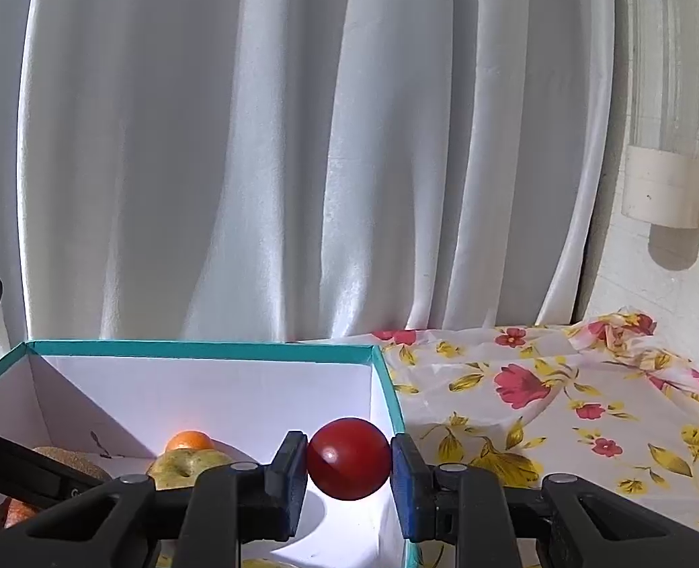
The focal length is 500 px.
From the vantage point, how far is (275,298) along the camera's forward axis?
1.918ft

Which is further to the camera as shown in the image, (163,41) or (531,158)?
(531,158)

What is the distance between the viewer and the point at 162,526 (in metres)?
0.08

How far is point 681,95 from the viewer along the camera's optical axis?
0.46m

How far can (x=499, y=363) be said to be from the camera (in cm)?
55.5

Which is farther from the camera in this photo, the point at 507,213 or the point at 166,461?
the point at 507,213

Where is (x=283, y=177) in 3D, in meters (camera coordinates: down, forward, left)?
(-0.116, 0.536, 0.072)

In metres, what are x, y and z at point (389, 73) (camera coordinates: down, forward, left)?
(-0.229, 0.510, -0.043)

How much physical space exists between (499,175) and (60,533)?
1.948ft

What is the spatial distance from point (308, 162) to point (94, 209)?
0.24 meters

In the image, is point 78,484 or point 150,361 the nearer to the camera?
point 78,484

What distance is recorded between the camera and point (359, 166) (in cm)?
54.3

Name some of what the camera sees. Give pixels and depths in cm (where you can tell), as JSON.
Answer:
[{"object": "thin floral cloth", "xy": [609, 411], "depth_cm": 46.6}, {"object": "clear plastic tube", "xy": [669, 41]}, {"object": "cherry tomato", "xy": [348, 459], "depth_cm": 12.8}]

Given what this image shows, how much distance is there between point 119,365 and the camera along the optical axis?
1.164ft

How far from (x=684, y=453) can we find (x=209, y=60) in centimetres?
62.4

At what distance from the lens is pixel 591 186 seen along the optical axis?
0.61 metres

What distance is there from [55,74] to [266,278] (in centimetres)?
33.2

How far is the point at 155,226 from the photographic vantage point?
52.0cm
